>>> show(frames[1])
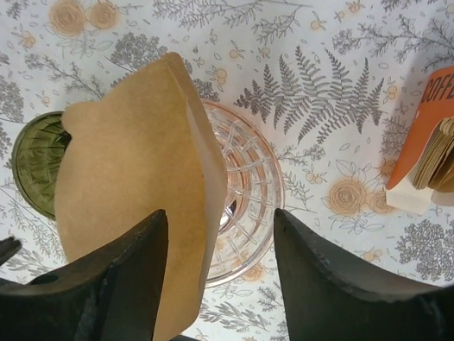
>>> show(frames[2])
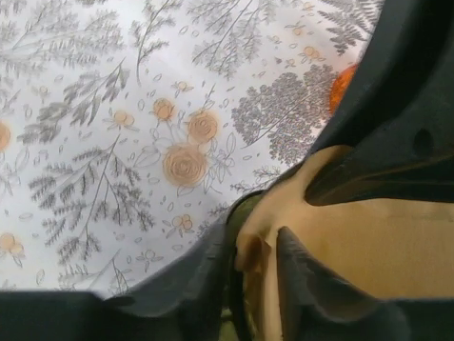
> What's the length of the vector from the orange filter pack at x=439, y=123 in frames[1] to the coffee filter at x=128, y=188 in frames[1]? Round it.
25 cm
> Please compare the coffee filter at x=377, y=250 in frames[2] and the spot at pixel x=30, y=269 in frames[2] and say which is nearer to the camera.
the coffee filter at x=377, y=250 in frames[2]
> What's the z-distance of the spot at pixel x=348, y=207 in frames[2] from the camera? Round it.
16 cm
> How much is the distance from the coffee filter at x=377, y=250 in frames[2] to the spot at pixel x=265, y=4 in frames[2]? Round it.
31 cm
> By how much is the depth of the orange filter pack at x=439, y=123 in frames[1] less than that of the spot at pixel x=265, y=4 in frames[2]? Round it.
12 cm
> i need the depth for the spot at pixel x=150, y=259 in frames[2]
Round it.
33 cm
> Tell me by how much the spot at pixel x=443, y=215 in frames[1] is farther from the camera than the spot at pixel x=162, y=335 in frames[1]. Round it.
24 cm
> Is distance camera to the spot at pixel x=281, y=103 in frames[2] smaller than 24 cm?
nope
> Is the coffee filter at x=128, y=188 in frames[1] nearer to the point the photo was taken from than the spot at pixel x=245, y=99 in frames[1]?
yep
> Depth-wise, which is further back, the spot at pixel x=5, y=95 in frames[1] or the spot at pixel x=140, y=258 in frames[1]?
the spot at pixel x=5, y=95 in frames[1]
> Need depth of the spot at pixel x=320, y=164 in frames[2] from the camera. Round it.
15 cm
